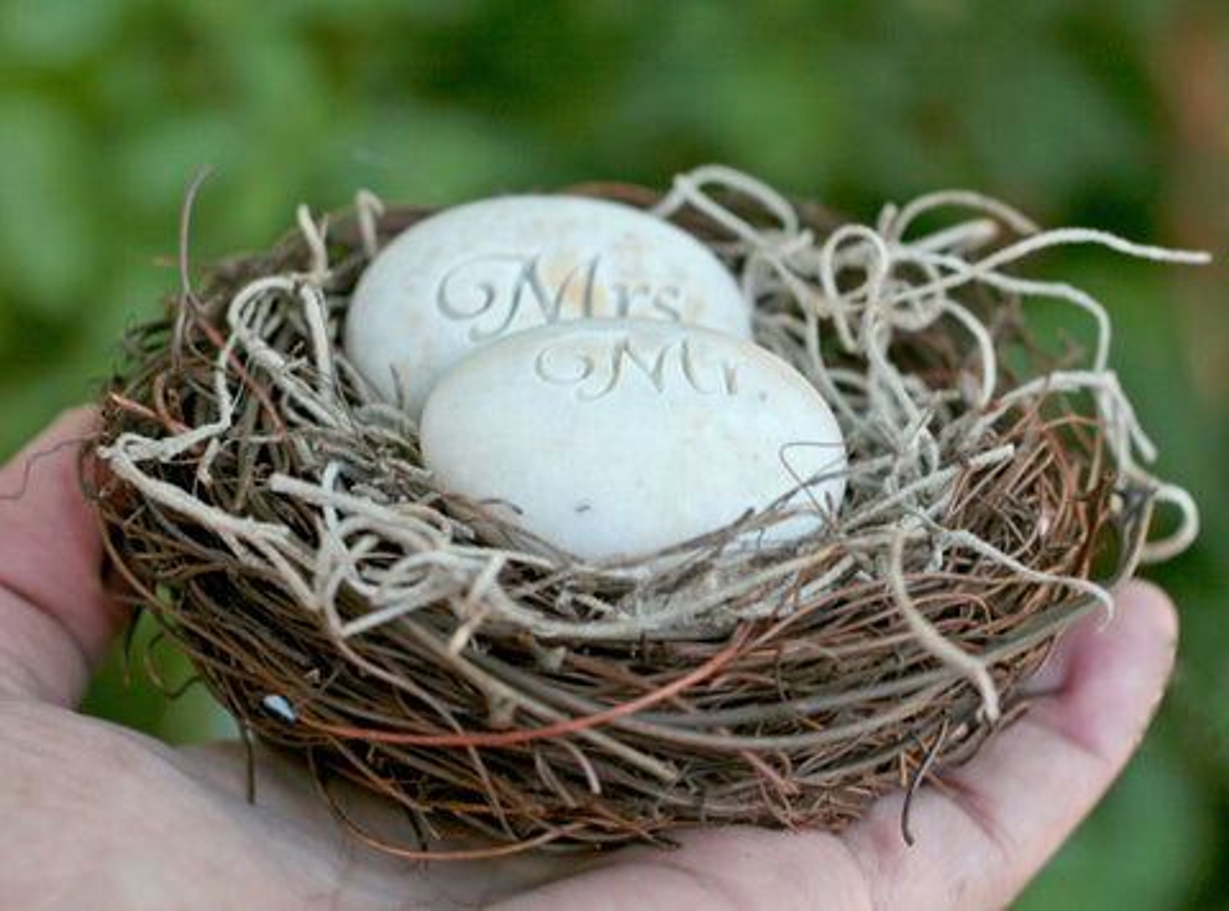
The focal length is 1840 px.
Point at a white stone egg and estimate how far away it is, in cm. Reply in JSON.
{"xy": [631, 438], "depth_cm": 20.3}
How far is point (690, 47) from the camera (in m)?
0.295
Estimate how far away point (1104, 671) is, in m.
0.243
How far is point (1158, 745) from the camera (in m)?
0.280
